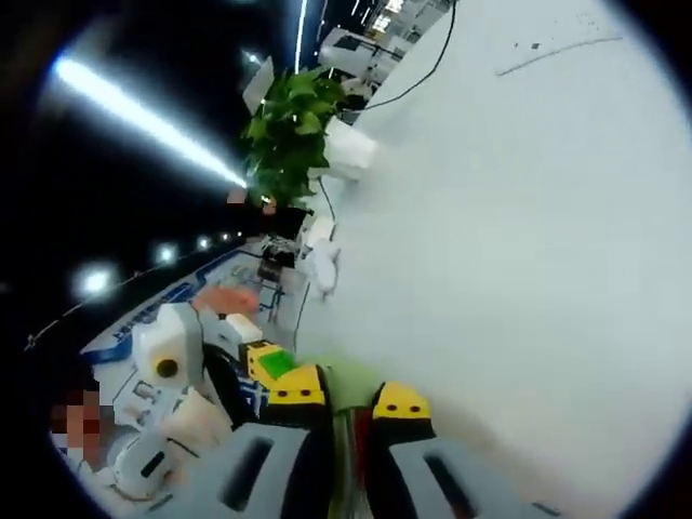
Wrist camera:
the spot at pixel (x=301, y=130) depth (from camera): 0.359 meters
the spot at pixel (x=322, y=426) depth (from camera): 0.063 meters
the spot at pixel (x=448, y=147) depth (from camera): 0.208 meters
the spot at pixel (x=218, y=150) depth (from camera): 3.014 meters
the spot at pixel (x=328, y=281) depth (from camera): 0.437 meters
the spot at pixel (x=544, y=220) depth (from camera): 0.094 meters
